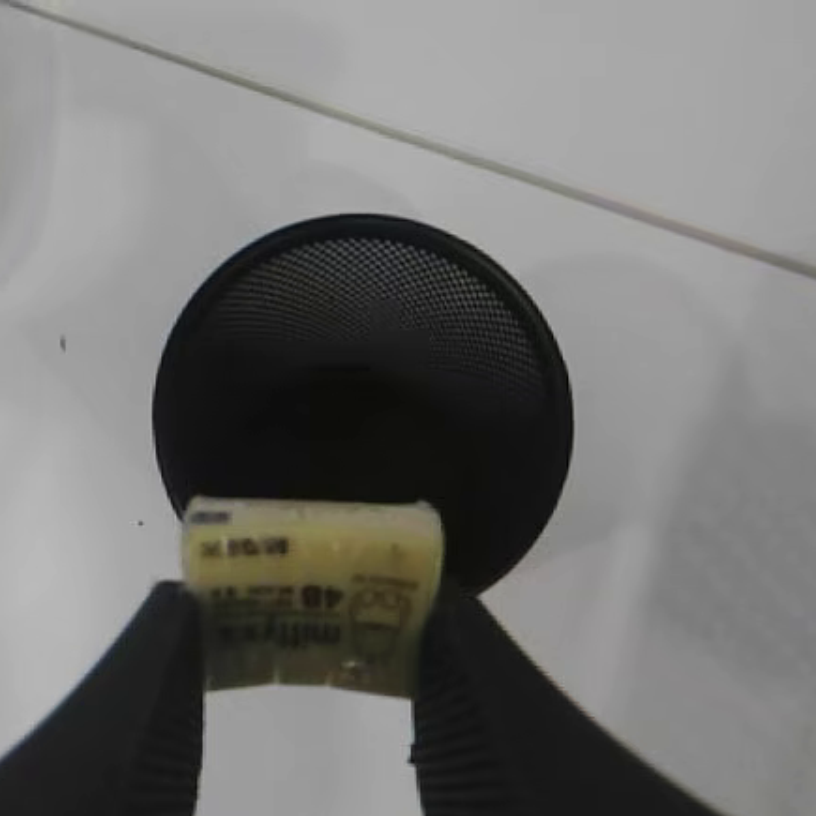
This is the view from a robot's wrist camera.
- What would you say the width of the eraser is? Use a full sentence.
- Width-wise, the eraser comes in at 29 mm.
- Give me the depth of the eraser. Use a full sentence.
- In camera coordinates, the eraser has a depth of 112 mm.
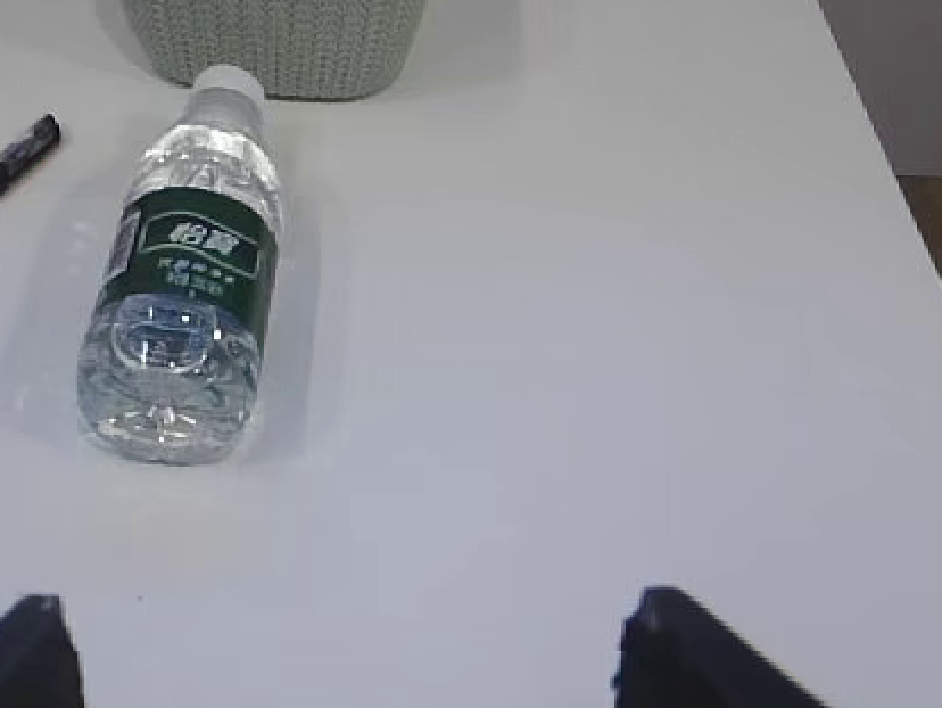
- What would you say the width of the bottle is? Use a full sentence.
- Width-wise, the bottle comes in at 58 mm.
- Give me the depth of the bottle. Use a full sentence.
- In camera coordinates, the bottle has a depth of 372 mm.
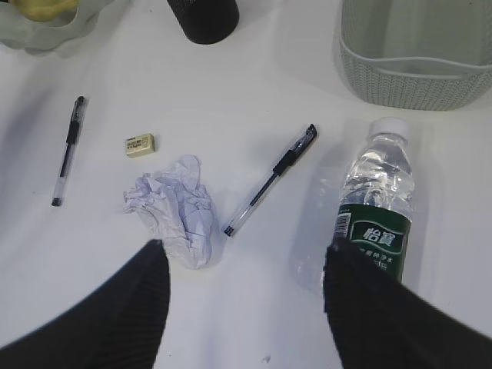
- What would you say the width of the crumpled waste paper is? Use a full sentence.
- Width-wise, the crumpled waste paper comes in at 73 mm.
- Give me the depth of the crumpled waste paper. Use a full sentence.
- In camera coordinates, the crumpled waste paper has a depth of 363 mm.
